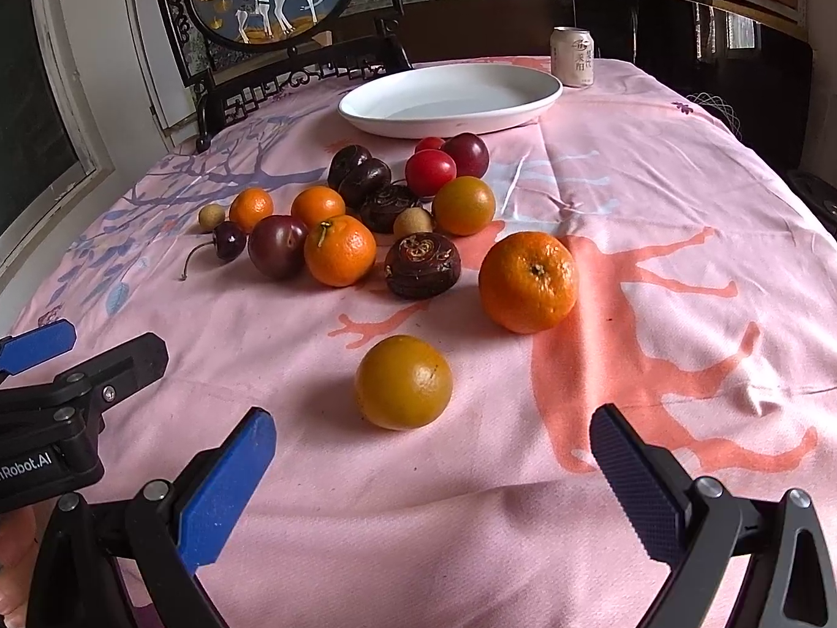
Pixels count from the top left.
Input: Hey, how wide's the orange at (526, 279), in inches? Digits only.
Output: 2
